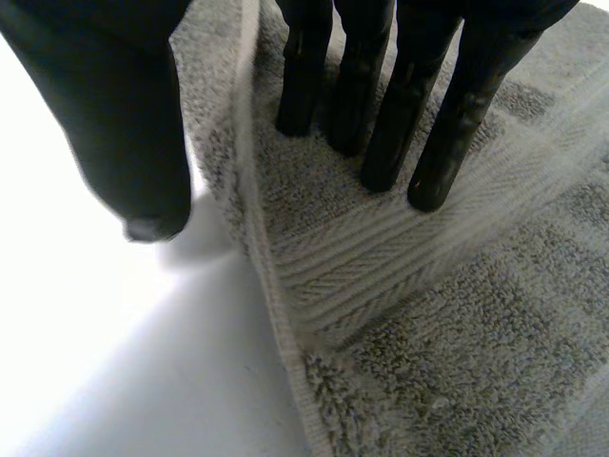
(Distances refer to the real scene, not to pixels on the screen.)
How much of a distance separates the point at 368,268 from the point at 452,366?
40 millimetres

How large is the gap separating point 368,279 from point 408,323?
0.063ft

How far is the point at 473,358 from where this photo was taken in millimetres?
118

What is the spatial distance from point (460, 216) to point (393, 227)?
0.094 feet

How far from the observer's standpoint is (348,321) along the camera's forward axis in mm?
121

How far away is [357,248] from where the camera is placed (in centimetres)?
13.4

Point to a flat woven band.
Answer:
(381,258)

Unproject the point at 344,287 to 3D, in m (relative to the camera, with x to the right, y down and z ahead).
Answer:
(0.015, 0.021, 0.126)

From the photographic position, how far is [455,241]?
0.141m

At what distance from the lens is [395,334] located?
120 mm

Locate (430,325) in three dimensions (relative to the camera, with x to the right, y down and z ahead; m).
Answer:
(0.042, 0.033, 0.122)

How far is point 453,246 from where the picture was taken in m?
0.140

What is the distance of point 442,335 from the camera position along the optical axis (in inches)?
4.76

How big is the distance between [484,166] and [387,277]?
74 mm

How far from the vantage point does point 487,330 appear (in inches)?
4.85
